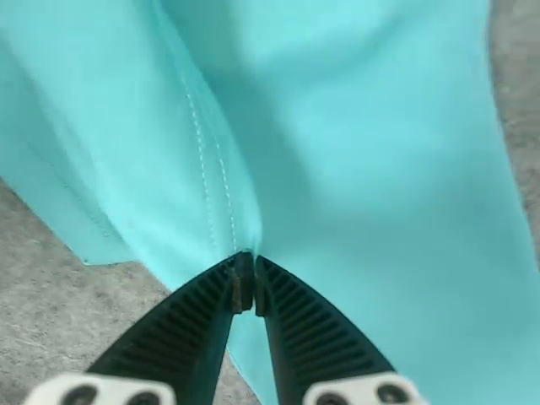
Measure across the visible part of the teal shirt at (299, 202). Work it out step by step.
Physical size ≈ 21.3 cm
Opposite edges: (24, 202), (520, 202)
Size in the image = 520 − 24 = 496 px
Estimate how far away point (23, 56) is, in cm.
13.6
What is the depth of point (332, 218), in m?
0.157
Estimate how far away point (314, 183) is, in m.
0.152
